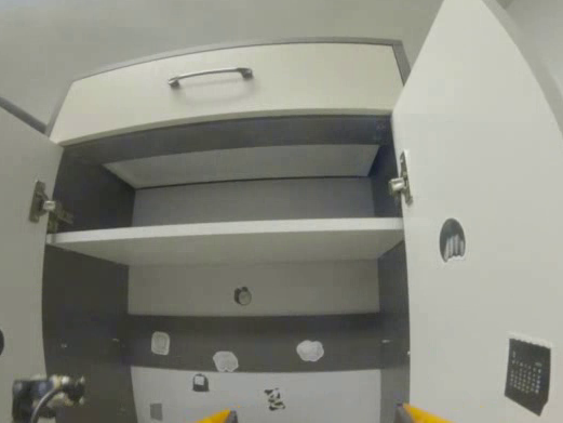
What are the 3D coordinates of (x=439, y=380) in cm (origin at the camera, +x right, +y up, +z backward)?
(13.6, -16.1, -24.4)

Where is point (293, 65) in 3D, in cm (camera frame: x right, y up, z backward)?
(1.4, 25.6, -49.4)

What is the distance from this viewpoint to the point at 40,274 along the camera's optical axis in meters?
0.405

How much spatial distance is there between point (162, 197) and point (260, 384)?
0.489 meters

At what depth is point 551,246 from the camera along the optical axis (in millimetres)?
127

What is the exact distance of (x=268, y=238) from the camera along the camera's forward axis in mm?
464

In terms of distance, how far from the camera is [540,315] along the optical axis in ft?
0.419

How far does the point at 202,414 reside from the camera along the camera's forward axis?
0.573 metres

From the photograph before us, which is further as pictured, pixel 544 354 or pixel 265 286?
pixel 265 286

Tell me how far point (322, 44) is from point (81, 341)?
679mm

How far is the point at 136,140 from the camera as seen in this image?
1.650 feet

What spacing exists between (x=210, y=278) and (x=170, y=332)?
15.2 cm

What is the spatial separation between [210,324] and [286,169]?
0.377 m

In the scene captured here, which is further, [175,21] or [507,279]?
[175,21]

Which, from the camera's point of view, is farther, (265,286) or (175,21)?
(175,21)

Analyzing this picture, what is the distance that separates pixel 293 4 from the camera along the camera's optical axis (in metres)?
1.405

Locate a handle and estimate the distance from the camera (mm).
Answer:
(210, 75), 496 mm

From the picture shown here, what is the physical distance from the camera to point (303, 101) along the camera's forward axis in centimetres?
46.1
